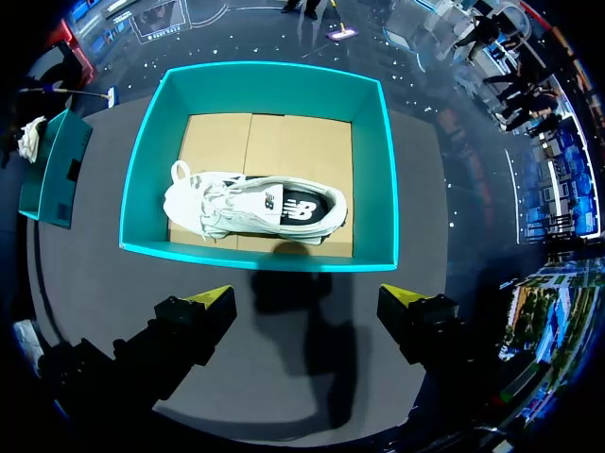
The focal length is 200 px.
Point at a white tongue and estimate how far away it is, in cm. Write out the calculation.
Position in the image: (263, 200)
Endpoints: (233, 204), (282, 204)
Size in the image = 282 - 233 = 49 px
Real size ≈ 6.3 cm
Depth = focal length * real size / size in the image = 200 * 6.3 / 49 = 25.7 cm
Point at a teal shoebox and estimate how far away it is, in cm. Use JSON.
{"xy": [238, 87], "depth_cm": 28.4}
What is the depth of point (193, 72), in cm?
22.8
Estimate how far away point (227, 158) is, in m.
0.34
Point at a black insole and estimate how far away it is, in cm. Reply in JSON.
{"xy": [303, 208], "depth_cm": 30.5}
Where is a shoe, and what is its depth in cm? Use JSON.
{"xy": [215, 205], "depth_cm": 24.5}
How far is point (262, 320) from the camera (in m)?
0.33
